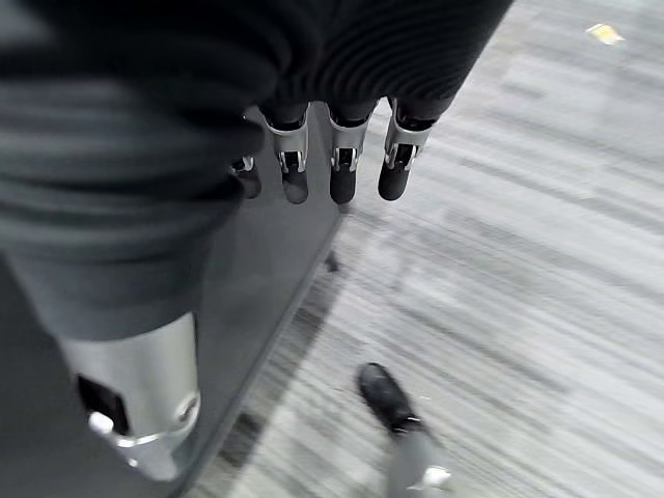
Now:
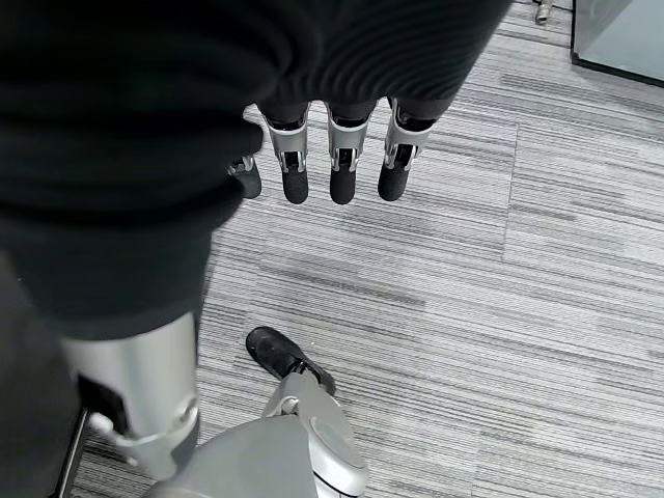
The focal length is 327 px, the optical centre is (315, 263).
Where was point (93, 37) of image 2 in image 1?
on the gripper
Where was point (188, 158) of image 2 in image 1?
on the gripper
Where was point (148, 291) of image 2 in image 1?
on the gripper
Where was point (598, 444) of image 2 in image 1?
out of view
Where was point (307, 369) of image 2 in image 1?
[422, 425]
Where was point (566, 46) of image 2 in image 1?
out of view
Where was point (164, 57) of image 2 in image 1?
on the gripper
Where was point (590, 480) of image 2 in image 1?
out of view
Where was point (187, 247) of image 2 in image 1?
on the gripper
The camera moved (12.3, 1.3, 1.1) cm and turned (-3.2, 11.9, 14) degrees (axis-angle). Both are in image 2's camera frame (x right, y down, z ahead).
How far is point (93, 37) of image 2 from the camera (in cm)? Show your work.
Match in image 1: it moves with the camera, so can't triangulate
Depth by eye ≈ 3.7 cm
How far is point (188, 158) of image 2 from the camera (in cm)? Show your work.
Match in image 1: it moves with the camera, so can't triangulate
Depth by eye ≈ 4.8 cm
